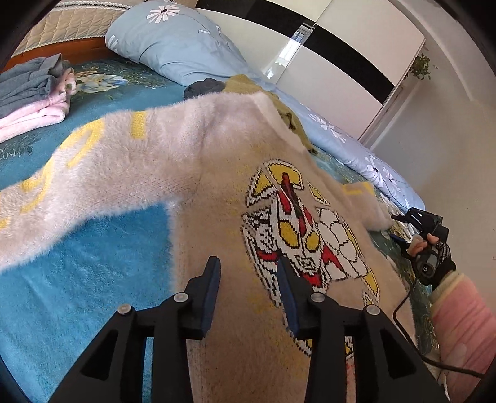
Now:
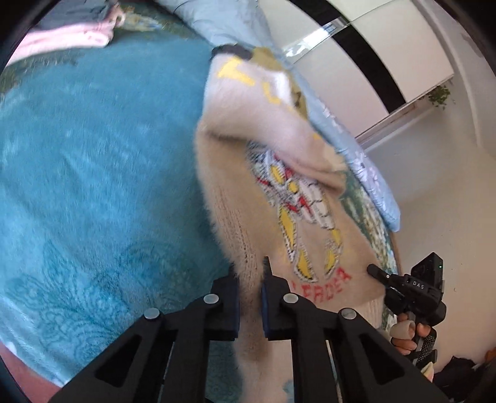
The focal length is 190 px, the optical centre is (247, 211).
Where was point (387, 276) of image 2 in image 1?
moved
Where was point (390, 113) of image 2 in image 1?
[383, 103]
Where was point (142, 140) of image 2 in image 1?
[101, 244]
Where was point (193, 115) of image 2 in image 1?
hidden
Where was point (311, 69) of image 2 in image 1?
[294, 84]
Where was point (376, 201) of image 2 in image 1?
[398, 203]
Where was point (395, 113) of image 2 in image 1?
[387, 102]
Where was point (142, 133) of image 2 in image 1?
[102, 235]
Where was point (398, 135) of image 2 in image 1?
[395, 122]
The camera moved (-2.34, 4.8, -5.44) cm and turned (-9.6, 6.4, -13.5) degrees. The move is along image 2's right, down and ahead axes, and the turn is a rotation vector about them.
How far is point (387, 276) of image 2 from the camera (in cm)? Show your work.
Match in image 1: it moved, so can't triangulate
Depth by eye: about 22.6 cm
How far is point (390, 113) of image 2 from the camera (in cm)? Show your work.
Match in image 1: (383, 103)
Lens distortion: too large to triangulate
Depth by eye: about 141.2 cm
